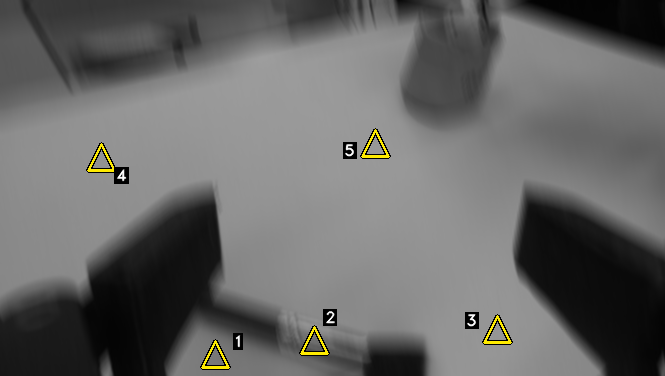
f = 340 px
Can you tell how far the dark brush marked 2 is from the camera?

roughly 17.2 cm

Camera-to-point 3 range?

roughly 18.6 cm

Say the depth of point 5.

roughly 30.5 cm

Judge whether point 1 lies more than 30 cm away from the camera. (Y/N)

N

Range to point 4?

roughly 28.0 cm

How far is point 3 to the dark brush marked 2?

roughly 10.1 cm

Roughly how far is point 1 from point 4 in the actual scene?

roughly 20.3 cm

